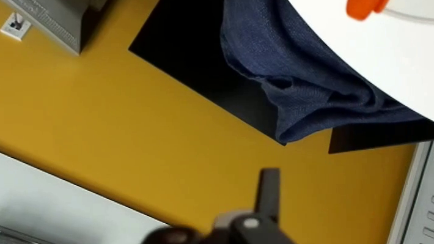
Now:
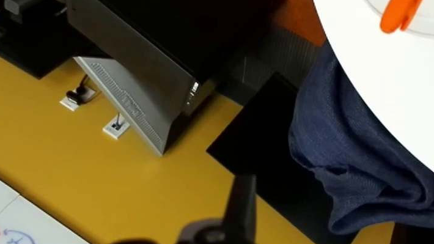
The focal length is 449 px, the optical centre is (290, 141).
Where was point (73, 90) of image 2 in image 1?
out of view
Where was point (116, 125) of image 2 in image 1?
[15, 24]
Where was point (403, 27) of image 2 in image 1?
[379, 8]
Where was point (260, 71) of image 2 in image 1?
out of view
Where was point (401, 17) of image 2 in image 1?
out of view
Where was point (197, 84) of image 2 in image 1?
out of view
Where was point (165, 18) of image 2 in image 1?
out of view
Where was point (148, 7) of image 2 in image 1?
out of view
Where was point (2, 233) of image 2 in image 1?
out of view
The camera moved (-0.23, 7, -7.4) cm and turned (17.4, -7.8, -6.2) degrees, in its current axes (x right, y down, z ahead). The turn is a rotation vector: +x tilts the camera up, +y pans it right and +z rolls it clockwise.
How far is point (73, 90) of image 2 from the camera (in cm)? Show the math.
Same point in image 1: out of view, so can't triangulate
Depth by eye ≈ 180.6 cm
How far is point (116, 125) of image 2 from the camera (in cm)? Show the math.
Same point in image 1: (15, 24)
Lens distortion: small
With the camera's turn undone = (15, 24) rotated by (-17.4, 7.8, 6.2) degrees = (107, 143)
Disparity in y = 143 − 125 = 18 px
Pixels from centre = 143 − 141 = 2 px
Depth = (focal length × move down − pixels from centre × move ahead) / disparity = (449 × 7 − 2 × (-7.4)) / 18 = (3143 − (-14.8)) / 18 = 3157.8 / 18 = 175.4 cm
